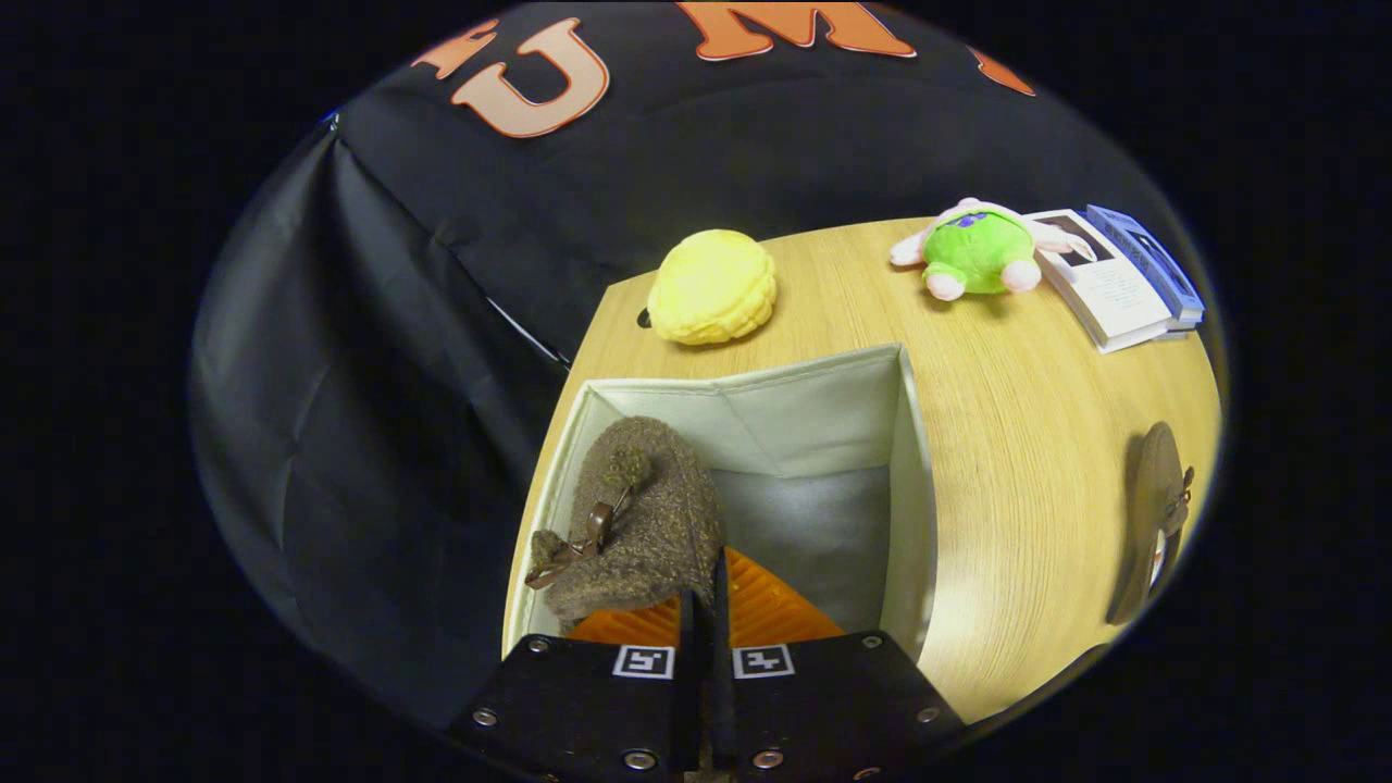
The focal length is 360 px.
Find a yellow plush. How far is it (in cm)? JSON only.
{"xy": [711, 285], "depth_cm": 36.8}
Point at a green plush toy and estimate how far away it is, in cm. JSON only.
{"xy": [978, 252], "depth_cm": 23.8}
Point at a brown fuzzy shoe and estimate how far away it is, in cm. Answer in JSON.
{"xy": [642, 522], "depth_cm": 12.8}
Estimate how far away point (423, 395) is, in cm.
57.6
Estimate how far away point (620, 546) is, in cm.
11.6
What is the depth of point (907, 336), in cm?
33.9
